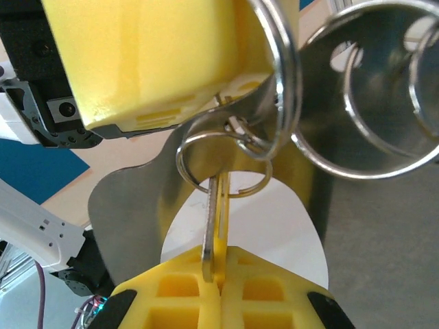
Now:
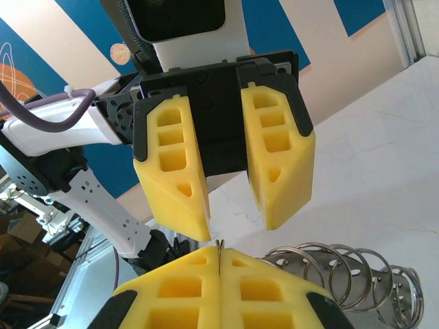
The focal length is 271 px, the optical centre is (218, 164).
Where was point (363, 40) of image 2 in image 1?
[305, 21]
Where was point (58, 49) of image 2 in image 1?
out of view
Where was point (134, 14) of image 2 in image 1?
moved
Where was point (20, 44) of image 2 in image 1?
out of view
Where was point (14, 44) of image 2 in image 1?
out of view
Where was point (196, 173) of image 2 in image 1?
moved
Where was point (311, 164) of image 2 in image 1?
moved
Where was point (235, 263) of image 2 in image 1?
on the gripper
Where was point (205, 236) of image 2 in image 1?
moved
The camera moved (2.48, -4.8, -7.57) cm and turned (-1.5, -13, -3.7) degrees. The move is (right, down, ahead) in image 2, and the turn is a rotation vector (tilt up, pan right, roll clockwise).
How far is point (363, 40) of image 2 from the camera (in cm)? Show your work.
Match in image 1: (305, 21)
Lens distortion: small
With the camera's turn undone = (305, 21) rotated by (1.5, 13, 3.7) degrees = (393, 4)
Disparity in y = 4 - 40 = -36 px
Pixels from centre = 4 - 164 = -160 px
Depth = (focal length * move down - pixels from centre * move ahead) / disparity = (271 * (-4.8) - (-160) * (-7.57)) / (-36) = (-1300.8 - 1211.2) / (-36) = -2512 / (-36) = 69.8 cm
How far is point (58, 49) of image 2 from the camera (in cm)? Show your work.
Match in image 1: out of view, so can't triangulate
Depth by eye: about 64.4 cm
